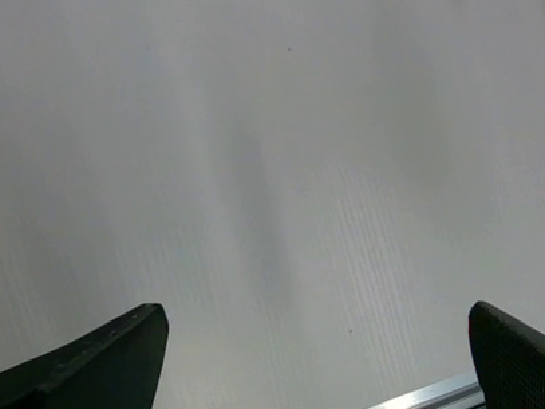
Between the spot at pixel (496, 30) and the spot at pixel (212, 113), the one that comes first in depth is the spot at pixel (212, 113).
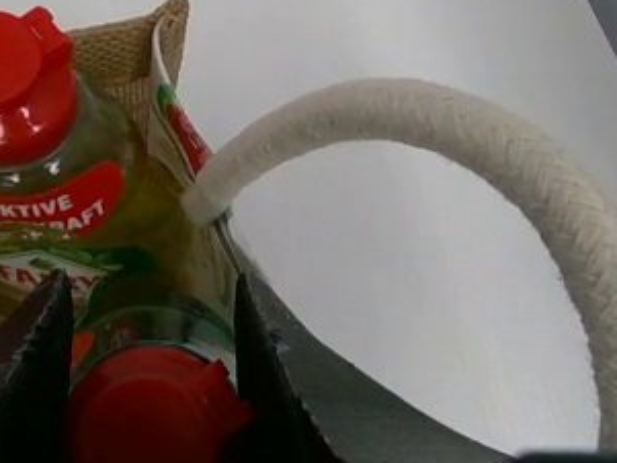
Between the spot at pixel (372, 296) and the spot at pixel (111, 228), the one that comes first in depth is the spot at pixel (111, 228).
